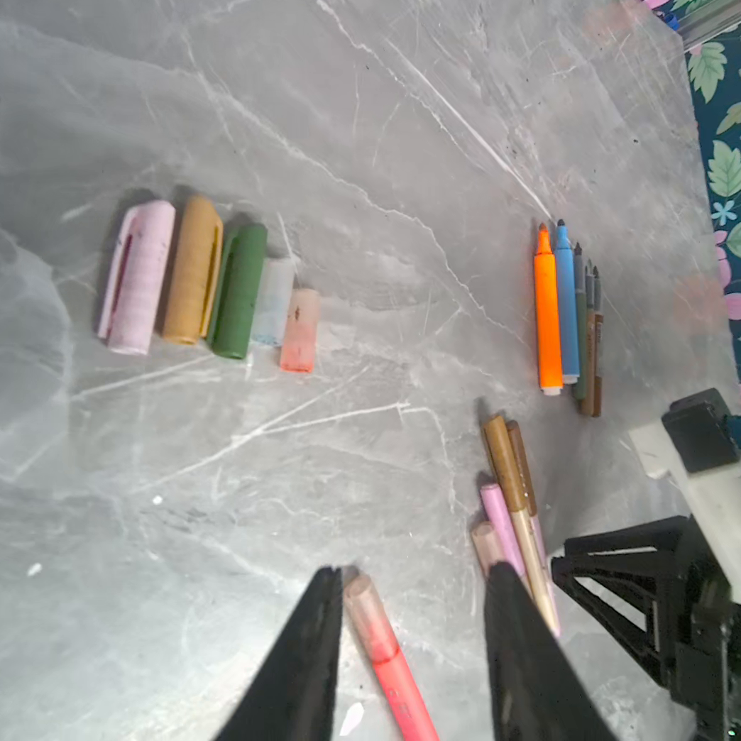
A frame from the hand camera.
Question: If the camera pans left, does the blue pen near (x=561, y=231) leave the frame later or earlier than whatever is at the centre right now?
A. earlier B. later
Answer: A

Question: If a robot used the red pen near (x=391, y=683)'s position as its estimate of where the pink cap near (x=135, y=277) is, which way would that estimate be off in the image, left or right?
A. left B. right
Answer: B

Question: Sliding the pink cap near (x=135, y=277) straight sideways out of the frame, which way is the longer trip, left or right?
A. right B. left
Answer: A

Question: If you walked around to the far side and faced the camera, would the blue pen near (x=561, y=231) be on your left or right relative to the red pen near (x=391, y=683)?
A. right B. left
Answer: B

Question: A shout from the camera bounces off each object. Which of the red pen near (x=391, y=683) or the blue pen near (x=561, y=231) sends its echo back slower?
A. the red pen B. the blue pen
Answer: B

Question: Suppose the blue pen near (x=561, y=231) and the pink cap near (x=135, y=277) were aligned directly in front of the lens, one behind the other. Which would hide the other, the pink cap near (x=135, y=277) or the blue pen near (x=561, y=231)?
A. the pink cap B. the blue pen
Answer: A

